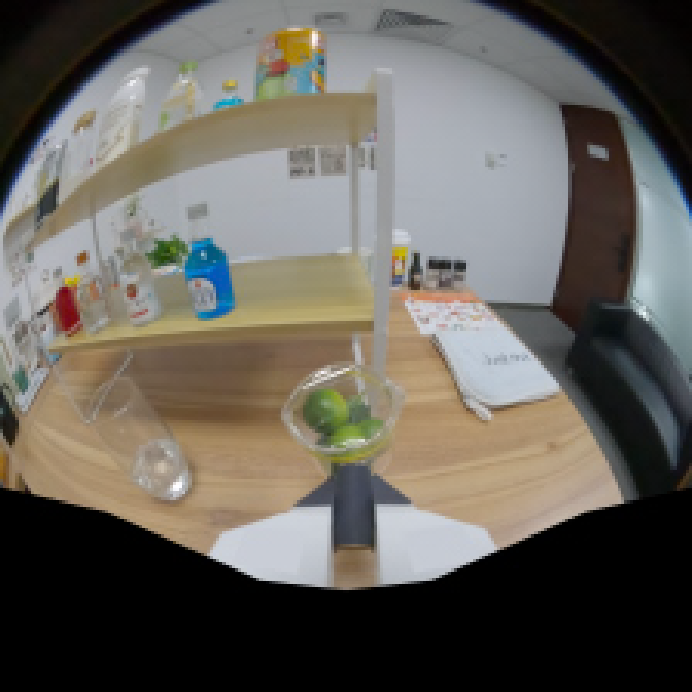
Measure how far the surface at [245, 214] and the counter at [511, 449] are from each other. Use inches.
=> About 81.7 in
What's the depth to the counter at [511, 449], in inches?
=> About 10.5 in
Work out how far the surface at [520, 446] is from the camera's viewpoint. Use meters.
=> About 0.268 m
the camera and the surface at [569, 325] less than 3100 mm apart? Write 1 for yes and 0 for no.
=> 1
